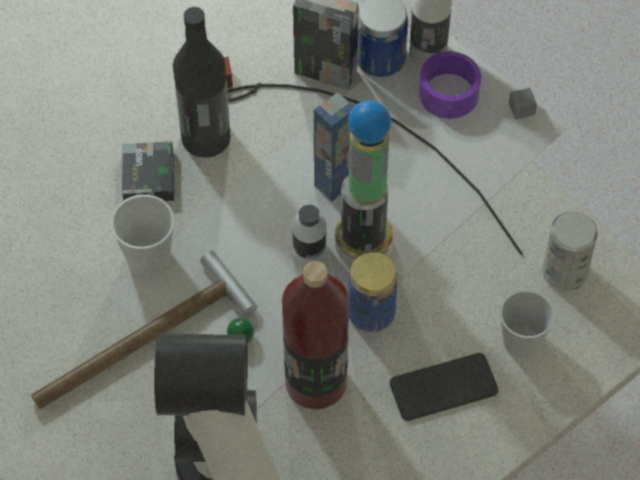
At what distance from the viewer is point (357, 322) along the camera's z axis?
261.9 centimetres

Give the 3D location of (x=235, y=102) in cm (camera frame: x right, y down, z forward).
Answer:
(-13.0, -21.2, 284.3)

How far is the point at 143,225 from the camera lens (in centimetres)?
268.3

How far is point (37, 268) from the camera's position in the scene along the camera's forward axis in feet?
8.832

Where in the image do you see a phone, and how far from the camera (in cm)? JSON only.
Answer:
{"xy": [443, 386], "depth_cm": 258.3}

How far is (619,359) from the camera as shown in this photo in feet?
8.575

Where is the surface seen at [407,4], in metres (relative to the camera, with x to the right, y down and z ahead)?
(0.182, -0.491, 3.843)

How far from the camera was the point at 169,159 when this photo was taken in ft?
9.040

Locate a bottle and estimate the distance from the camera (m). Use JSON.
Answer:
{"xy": [309, 234], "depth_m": 2.630}

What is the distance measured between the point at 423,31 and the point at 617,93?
3.374ft

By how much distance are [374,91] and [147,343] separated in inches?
21.77

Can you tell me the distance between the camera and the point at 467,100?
2.795 metres

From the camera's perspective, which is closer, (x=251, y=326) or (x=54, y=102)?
(x=251, y=326)

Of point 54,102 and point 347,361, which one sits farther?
point 54,102

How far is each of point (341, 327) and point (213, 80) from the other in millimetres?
452

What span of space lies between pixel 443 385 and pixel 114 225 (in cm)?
51.7

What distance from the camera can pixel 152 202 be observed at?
2641 millimetres

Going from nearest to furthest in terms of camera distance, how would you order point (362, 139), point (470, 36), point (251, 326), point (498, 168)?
point (362, 139), point (251, 326), point (498, 168), point (470, 36)

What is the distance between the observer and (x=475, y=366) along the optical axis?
2599 mm
